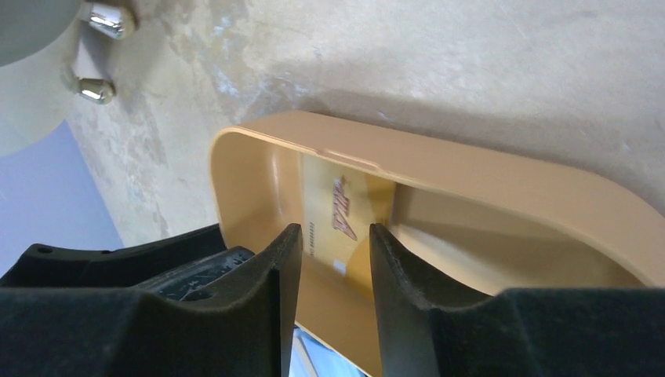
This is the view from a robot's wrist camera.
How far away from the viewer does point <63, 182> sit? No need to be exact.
62cm
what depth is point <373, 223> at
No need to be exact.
16cm
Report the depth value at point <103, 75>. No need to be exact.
36cm
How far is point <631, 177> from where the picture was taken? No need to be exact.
10cm
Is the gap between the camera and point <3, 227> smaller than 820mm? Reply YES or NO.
YES
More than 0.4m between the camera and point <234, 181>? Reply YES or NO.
NO
